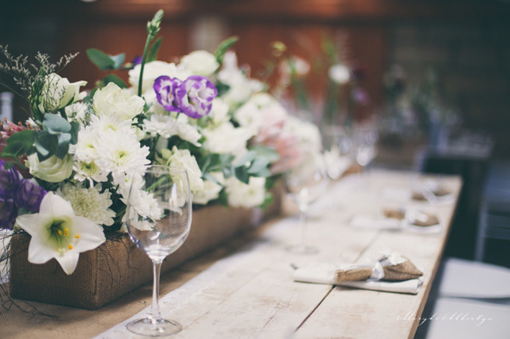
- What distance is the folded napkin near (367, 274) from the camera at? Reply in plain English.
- Roughly 1.32 m from the viewpoint.
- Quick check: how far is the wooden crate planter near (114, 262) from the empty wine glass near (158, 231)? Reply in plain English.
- I get 0.15 m.
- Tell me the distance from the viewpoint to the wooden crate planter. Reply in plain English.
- The wooden crate planter sits about 1.23 m away.
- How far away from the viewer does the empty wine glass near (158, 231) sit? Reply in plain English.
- The empty wine glass near (158, 231) sits about 1.11 m away.
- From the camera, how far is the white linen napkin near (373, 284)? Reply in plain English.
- I'd estimate 1.31 m.
